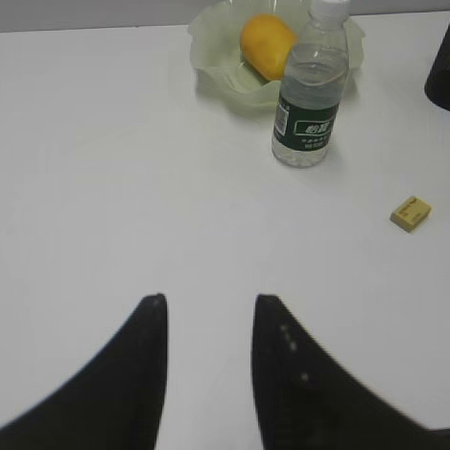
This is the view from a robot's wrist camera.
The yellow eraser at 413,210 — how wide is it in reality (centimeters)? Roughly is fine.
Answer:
About 2 cm
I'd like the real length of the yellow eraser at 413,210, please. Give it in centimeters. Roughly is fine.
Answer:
About 3 cm
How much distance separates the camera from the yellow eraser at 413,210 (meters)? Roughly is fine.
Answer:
About 0.44 m
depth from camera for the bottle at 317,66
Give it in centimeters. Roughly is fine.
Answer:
About 41 cm
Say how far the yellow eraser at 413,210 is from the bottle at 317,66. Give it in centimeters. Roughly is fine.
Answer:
About 16 cm
